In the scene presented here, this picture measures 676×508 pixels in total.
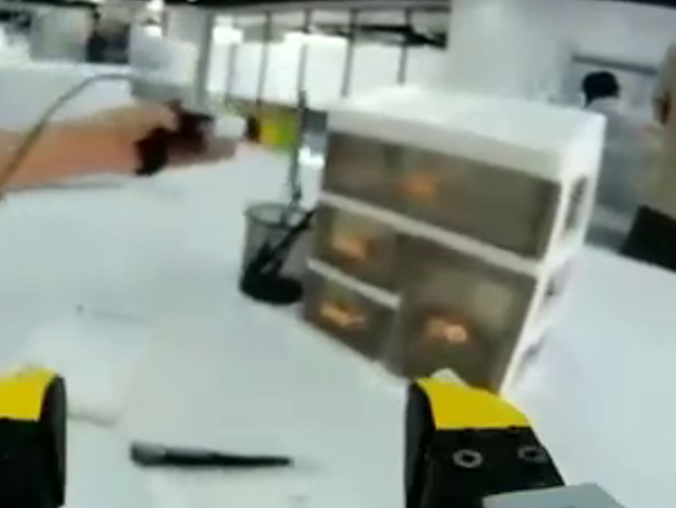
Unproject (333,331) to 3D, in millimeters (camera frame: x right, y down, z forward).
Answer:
(-3, 75, 457)

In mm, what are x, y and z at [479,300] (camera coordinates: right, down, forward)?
(108, 38, 354)

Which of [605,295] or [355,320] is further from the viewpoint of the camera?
[605,295]

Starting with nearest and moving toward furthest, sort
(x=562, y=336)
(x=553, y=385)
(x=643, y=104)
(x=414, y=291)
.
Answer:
1. (x=414, y=291)
2. (x=553, y=385)
3. (x=562, y=336)
4. (x=643, y=104)

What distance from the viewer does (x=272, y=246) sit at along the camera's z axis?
51.3 cm

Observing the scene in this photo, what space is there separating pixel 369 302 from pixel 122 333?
21.8 centimetres

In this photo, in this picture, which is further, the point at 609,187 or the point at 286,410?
the point at 609,187

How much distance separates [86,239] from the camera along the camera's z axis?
583mm

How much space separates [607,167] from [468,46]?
338.2 centimetres

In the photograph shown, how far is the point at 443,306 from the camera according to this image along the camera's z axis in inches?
14.79

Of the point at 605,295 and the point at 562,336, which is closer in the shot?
the point at 562,336

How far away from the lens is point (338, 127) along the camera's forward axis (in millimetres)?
411

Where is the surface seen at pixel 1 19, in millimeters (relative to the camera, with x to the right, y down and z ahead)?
(-3610, -2453, 3743)

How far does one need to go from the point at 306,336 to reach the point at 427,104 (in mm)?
246

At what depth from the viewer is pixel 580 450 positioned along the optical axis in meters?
0.337

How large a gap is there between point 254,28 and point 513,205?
4.898 meters

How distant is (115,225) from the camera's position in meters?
0.660

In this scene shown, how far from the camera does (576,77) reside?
4.294 metres

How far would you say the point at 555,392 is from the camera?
0.420m

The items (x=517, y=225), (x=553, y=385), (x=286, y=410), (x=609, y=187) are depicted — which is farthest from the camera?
(x=609, y=187)

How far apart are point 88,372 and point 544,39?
5.219 meters

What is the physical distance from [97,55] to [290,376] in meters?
4.968

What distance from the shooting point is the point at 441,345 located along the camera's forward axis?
0.382 m
